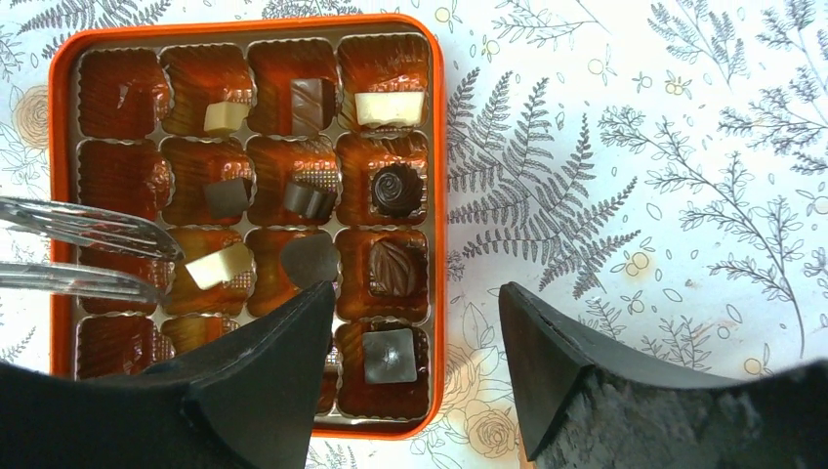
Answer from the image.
**Question:** How far does the hand need to go straight ahead to be even with the tray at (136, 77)? Report lengths in cm. Tell me briefly.
**Answer:** 12.7 centimeters from the fingertips.

**Question:** How far away from the fingertips is the cream-white rectangular chocolate at (384, 107)? Report lengths in cm. Tell me briefly.
**Answer:** Roughly 10.7 centimeters.

**Question:** For the next grasp on the tray, shift left or shift right? Tell me briefly.
**Answer:** Left, that's it.

